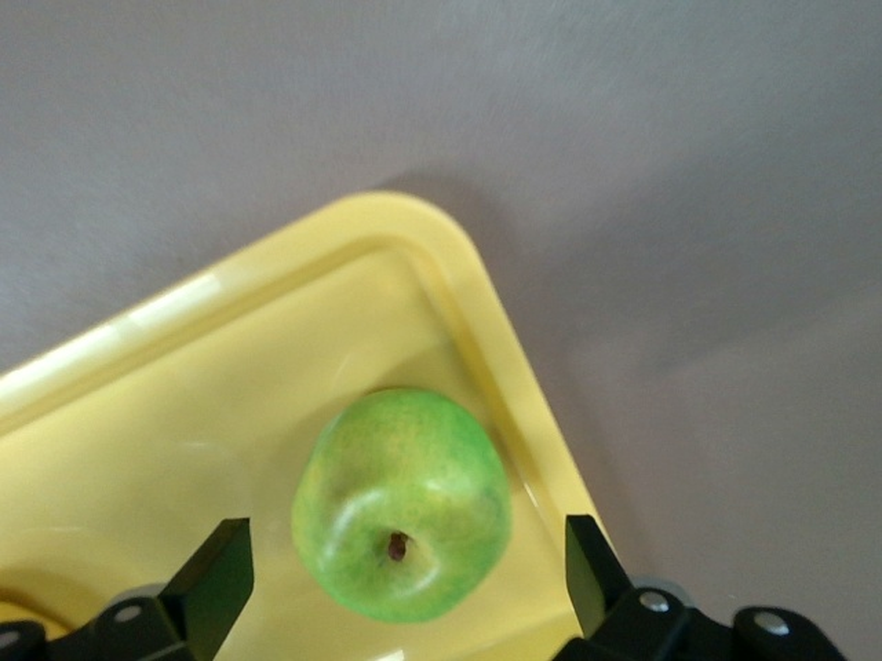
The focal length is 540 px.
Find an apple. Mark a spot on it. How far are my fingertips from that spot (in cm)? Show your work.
Where the fingertips would meet: at (409, 526), depth ≈ 16.4 cm
Apple: at (403, 503), depth ≈ 17.4 cm
Forward = object depth - fingertip depth = 17.4 - 16.4 = 1.0 cm
Right of the fingertips ≈ -0.3 cm
Down from the fingertips ≈ -0.4 cm
Straight-line distance = sqrt(forward^2 + right^2 + down^2) = sqrt(1.0^2 + (-0.3)^2 + (-0.4)^2) = 1.1 cm
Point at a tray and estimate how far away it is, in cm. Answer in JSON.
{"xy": [166, 441], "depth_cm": 23.2}
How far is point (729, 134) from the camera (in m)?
0.205
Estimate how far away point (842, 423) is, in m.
0.251
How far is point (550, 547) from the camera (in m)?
0.259
